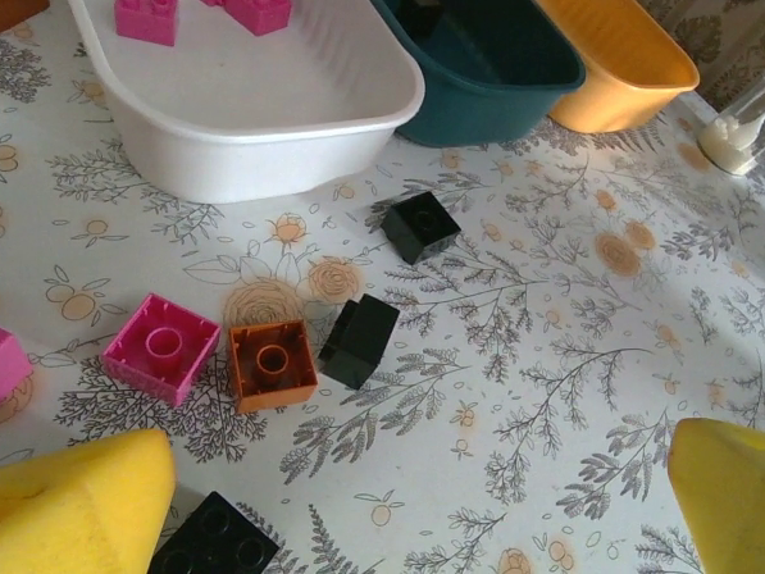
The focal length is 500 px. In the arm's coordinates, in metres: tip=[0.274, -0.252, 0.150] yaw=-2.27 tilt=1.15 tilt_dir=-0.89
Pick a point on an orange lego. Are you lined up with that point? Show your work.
Orange lego: pixel (273, 368)
Spot straight below the gripper: (292, 552)
Offset right in the image ≈ -0.019 m
Offset up in the image ≈ 0.068 m
Image right, in the arm's axes = (cos(yaw), sin(yaw)) = (cos(-2.27), sin(-2.27)) = (-0.644, -0.765)
Image up, in the arm's axes = (-sin(yaw), cos(yaw)) = (0.765, -0.644)
Move = offset right × image right + offset up × image up = -0.019 × (-0.644, -0.765) + 0.068 × (0.765, -0.644) = (0.064, -0.029) m
Goal = tip + move = (0.274, -0.252) + (0.064, -0.029) = (0.338, -0.281) m
Distance to move = √(0.064² + (-0.029)²) = 0.070 m
Lined up (within 0.02 m)? 0.070 ≥ 0.02, so no
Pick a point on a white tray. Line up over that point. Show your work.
White tray: pixel (228, 115)
Spot straight below the gripper: (292, 552)
Offset right in the image ≈ -0.071 m
Offset up in the image ≈ 0.224 m
Image right, in the arm's axes = (cos(yaw), sin(yaw)) = (cos(-2.27), sin(-2.27)) = (-0.644, -0.765)
Image up, in the arm's axes = (-sin(yaw), cos(yaw)) = (0.765, -0.644)
Move = offset right × image right + offset up × image up = -0.071 × (-0.644, -0.765) + 0.224 × (0.765, -0.644) = (0.217, -0.090) m
Goal = tip + move = (0.274, -0.252) + (0.217, -0.090) = (0.491, -0.342) m
Distance to move = √(0.217² + (-0.090)²) = 0.235 m
Lined up before the move (within 0.02 m)? 0.235 ≥ 0.02, so no
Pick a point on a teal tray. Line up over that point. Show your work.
Teal tray: pixel (499, 64)
Spot straight below the gripper: (292, 552)
Offset right in the image ≈ 0.122 m
Offset up in the image ≈ 0.371 m
Image right, in the arm's axes = (cos(yaw), sin(yaw)) = (cos(-2.27), sin(-2.27)) = (-0.644, -0.765)
Image up, in the arm's axes = (-sin(yaw), cos(yaw)) = (0.765, -0.644)
Move = offset right × image right + offset up × image up = 0.122 × (-0.644, -0.765) + 0.371 × (0.765, -0.644) = (0.205, -0.332) m
Goal = tip + move = (0.274, -0.252) + (0.205, -0.332) = (0.479, -0.584) m
Distance to move = √(0.205² + (-0.332)²) = 0.390 m
Lined up before the move (within 0.02 m)? 0.390 ≥ 0.02, so no
